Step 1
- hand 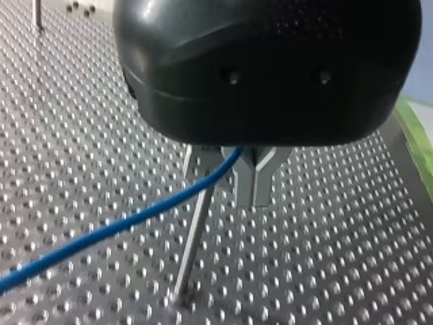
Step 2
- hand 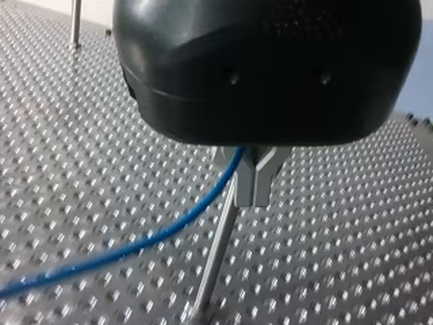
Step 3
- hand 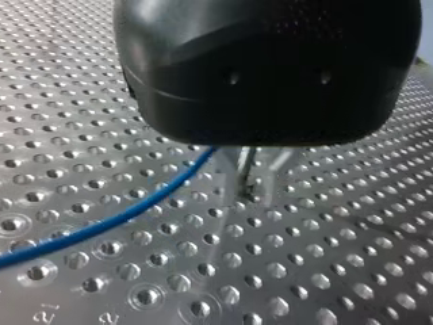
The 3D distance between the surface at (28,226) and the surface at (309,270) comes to 12.0 cm.
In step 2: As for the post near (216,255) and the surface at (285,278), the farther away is the surface at (285,278).
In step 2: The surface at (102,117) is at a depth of 42.7 cm.
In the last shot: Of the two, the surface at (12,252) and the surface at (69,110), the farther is the surface at (69,110).
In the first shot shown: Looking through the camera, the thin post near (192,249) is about 26.0 cm away.
